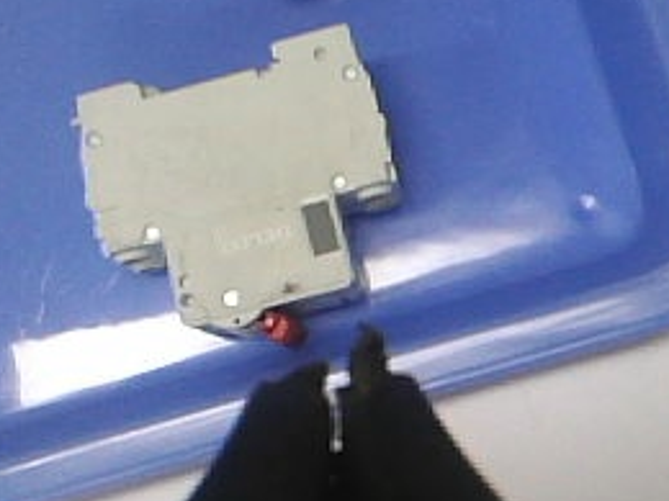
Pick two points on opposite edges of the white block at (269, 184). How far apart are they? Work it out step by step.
Physical size ≈ 7.7 cm
Opposite edges: (97, 232), (392, 151)
Size in pixels = √((392 - 97)² + (232 - 151)²) = 306 px
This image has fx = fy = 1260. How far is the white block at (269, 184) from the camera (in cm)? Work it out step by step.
Depth = focal length × physical size / size in pixels = 1260 × 7.7 / 306 = 31.7 cm
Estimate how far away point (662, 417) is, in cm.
32.8
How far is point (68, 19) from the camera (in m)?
0.364
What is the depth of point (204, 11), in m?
0.361
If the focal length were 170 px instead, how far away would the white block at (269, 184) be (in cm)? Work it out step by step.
Depth = focal length × physical size / size in pixels = 170 × 7.7 / 306 = 4.3 cm
